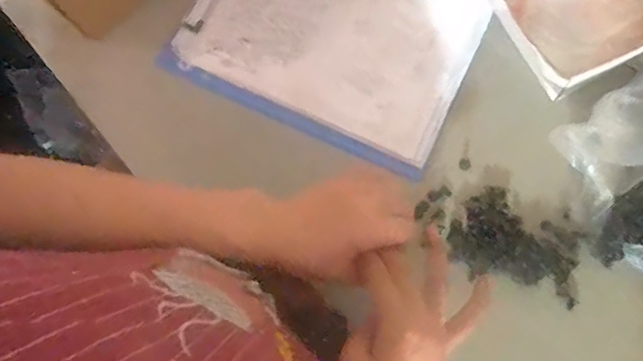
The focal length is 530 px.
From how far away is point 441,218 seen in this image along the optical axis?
0.53m

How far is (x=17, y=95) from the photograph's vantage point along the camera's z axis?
0.64 m

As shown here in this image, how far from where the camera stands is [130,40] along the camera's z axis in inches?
23.70

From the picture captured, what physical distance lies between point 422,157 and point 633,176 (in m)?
0.20

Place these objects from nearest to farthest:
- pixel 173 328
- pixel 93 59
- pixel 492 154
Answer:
pixel 173 328 < pixel 492 154 < pixel 93 59

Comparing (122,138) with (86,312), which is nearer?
(86,312)

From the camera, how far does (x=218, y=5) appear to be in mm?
590

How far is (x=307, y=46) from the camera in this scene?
0.58m

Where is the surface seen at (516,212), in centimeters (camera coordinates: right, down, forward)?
(20.1, 3.2, 52.6)

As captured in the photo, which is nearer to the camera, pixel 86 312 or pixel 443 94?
pixel 86 312

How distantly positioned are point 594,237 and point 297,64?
35.7 cm

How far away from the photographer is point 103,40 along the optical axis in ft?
1.95

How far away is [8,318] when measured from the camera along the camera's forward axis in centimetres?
21.2

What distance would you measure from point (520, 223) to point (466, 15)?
0.23 meters

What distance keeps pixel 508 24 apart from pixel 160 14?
384 millimetres

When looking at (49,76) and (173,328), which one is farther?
(49,76)

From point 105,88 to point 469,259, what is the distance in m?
0.44

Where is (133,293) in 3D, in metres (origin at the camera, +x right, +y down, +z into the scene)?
(-0.096, 0.058, 0.280)

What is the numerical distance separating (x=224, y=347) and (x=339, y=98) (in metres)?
0.34

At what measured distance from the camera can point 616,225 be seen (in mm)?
495

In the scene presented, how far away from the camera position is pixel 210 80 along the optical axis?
586mm

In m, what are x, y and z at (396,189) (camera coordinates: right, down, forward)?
(0.078, 0.009, 0.534)

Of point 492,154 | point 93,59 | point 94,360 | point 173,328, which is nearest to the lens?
point 94,360
